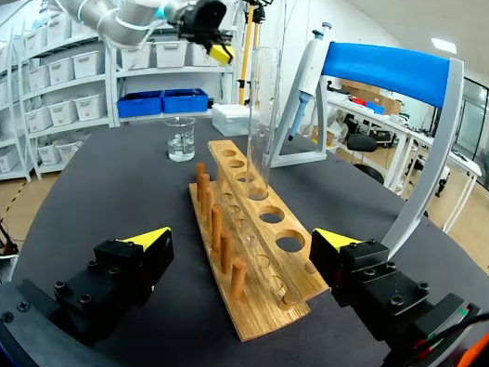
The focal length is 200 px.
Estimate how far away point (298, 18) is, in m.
2.163
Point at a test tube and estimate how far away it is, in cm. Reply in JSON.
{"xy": [264, 82], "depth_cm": 13.1}
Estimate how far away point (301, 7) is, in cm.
208.9
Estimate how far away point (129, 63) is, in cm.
130.9
